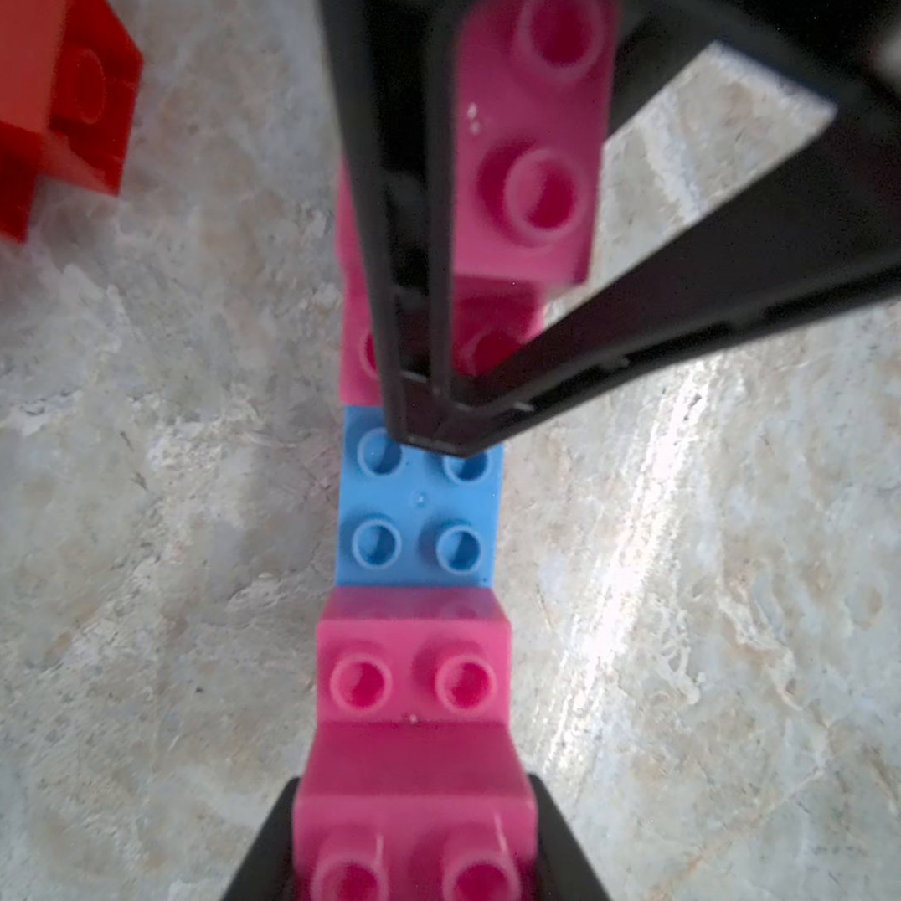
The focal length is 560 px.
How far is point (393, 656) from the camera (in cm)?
8.9
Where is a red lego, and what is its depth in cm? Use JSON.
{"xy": [43, 59], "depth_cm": 10.3}
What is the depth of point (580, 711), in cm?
15.6
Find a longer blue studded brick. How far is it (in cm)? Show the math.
Position in the image: (417, 499)
Endpoints: (340, 495), (498, 506)
Size in pixels = √((498 - 340)² + (506 - 495)²) = 158 px
Physical size ≈ 3.0 cm
Depth = focal length × physical size / size in pixels = 560 × 3.0 / 158 = 10.6 cm
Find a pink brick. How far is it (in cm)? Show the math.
Position in the image: (417, 806)
Endpoints: (293, 847), (536, 847)
Size in pixels = 536 - 293 = 243 px
Physical size ≈ 3.2 cm
Depth = focal length × physical size / size in pixels = 560 × 3.2 / 243 = 7.4 cm
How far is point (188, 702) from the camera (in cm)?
14.9
